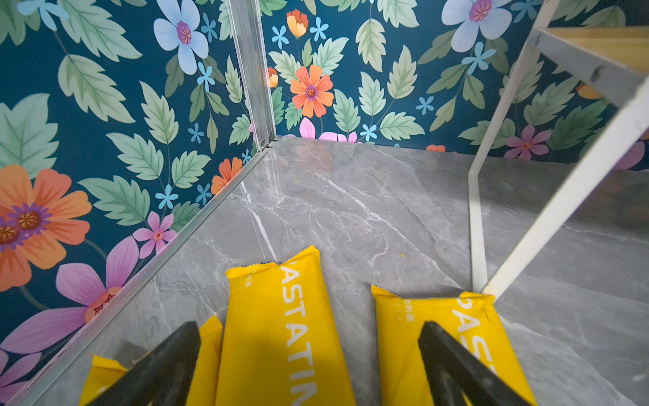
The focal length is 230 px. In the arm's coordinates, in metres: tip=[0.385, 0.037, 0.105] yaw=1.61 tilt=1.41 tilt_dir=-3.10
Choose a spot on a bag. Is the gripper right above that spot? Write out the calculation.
Bag: pixel (282, 360)
Going straight down, the gripper lands at: (313, 392)
Offset right in the picture ≈ -0.019 m
Offset up in the picture ≈ 0.017 m
Picture right, in the arm's axes = (cos(yaw), sin(yaw)) = (cos(1.61), sin(1.61)) = (-0.039, 0.999)
Picture up, in the arm's axes = (-sin(yaw), cos(yaw)) = (-0.999, -0.039)
Move = offset right × picture right + offset up × picture up = -0.019 × (-0.039, 0.999) + 0.017 × (-0.999, -0.039) = (-0.016, -0.020) m
New position = tip + move = (0.385, 0.037) + (-0.016, -0.020) = (0.369, 0.017) m
Length of the move = √((-0.016)² + (-0.020)²) = 0.026 m
Lined up (within 0.02 m)? 0.026 ≥ 0.02, so no
